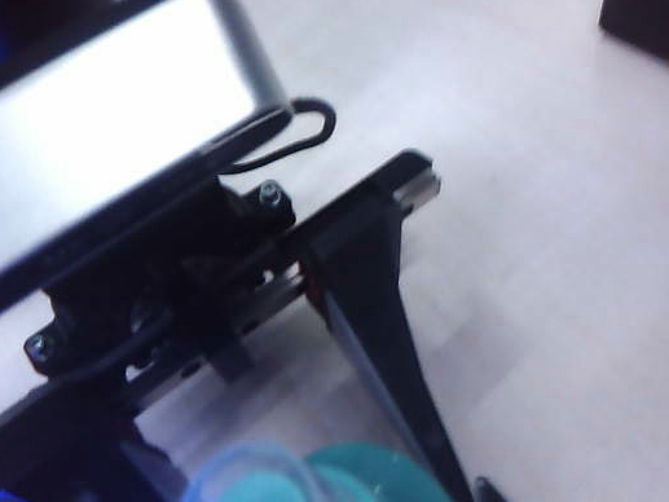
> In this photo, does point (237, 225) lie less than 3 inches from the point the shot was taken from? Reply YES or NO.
NO.
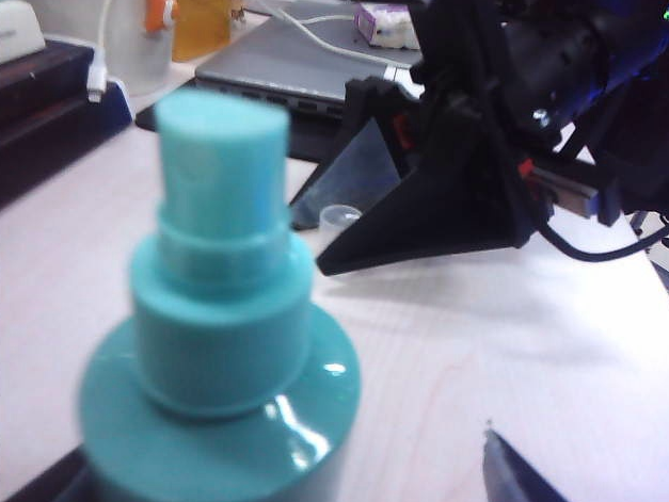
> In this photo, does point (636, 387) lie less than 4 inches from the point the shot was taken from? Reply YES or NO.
NO.
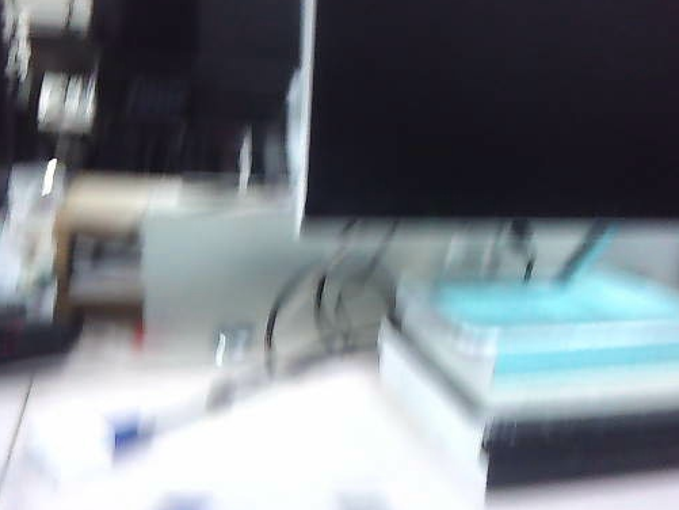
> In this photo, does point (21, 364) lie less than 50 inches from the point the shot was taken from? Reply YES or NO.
YES.
